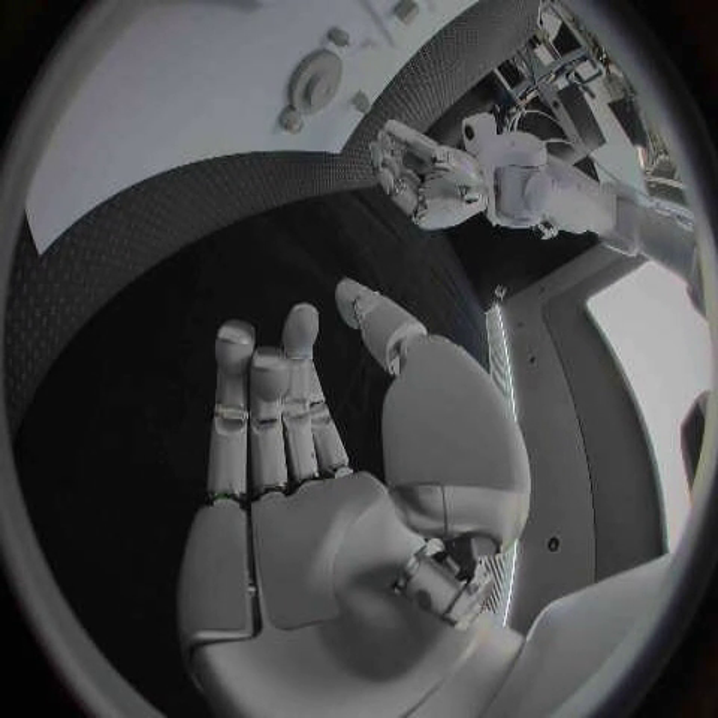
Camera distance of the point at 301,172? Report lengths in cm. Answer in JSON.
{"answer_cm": 26.7}
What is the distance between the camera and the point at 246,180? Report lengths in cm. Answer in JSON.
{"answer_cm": 18.6}
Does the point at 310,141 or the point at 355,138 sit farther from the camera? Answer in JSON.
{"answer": "point at 355,138"}
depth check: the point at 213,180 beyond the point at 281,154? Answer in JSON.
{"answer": false}
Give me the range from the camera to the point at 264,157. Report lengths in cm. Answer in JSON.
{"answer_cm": 18.0}
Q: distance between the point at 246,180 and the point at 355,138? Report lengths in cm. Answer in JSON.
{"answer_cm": 22.2}
